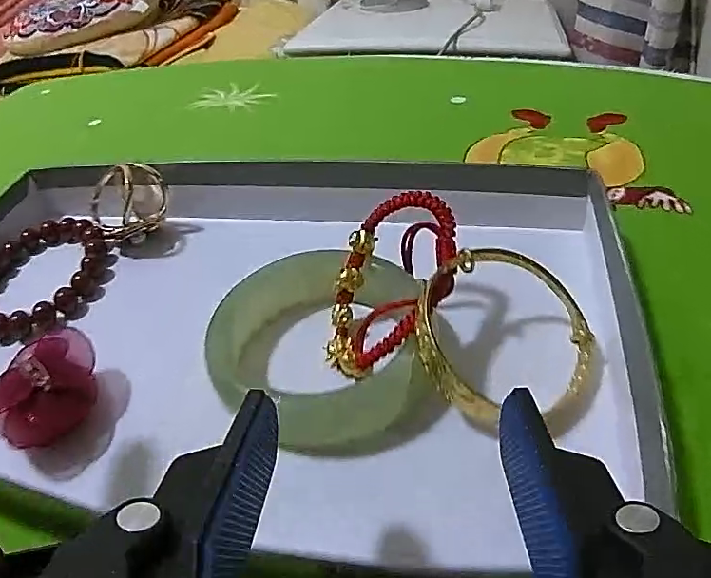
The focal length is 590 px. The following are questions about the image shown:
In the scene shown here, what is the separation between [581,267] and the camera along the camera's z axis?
229 millimetres

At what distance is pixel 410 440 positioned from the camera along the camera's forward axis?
177 mm

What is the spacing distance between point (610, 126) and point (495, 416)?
0.814 feet

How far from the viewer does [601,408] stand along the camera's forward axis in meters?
0.176

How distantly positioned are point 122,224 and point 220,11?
3.701ft

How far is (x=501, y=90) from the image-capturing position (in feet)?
1.259

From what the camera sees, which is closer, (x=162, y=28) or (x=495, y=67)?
(x=495, y=67)

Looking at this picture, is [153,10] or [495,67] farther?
[153,10]

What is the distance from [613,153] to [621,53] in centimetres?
77.3

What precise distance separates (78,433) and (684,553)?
18.9 cm

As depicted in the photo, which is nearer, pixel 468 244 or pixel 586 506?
pixel 586 506

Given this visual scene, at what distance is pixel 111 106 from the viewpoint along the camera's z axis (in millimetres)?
435

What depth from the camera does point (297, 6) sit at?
4.220 feet

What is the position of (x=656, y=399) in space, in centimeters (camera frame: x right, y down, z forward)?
(8.0, 3.1, 14.1)

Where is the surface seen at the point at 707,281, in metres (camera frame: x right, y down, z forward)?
(0.149, -0.002, 0.218)

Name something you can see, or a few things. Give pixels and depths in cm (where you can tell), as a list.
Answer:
- tray (632, 317): 17.0 cm
- jade bangle (231, 337)

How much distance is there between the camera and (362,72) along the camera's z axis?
0.426 metres

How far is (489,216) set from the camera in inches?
9.93
